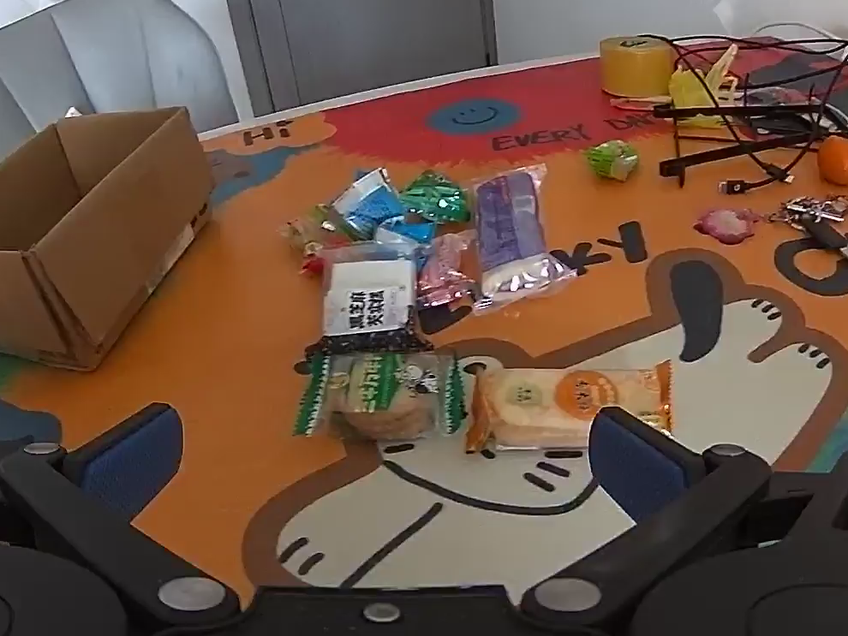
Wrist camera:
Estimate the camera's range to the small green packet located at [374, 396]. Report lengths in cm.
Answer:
30.6
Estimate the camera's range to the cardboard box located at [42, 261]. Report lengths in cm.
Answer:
32.8
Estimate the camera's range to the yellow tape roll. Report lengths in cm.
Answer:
59.0
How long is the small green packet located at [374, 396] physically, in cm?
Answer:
8.0
